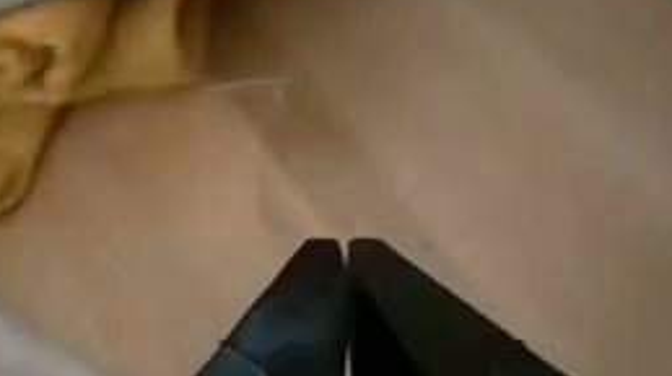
How far does point (60, 141) lie from the point of view of this shot? A rough figure will do.
Estimated at 16 centimeters.

Does point (574, 366) appear deeper in the image than point (193, 185)? Return a boolean.
False

I'd like the distance from the camera to point (486, 206). A rough figure will do.
Close to 14 centimeters.

how far away is point (481, 182) from the camera in this shot
A rough figure will do.
14 centimeters from the camera.

Is distance camera to point (465, 245) smaller than 30 centimeters? Return a boolean.
True

Tell me the distance from the camera to point (245, 265). A rough figure will do.
It's 15 centimeters away.

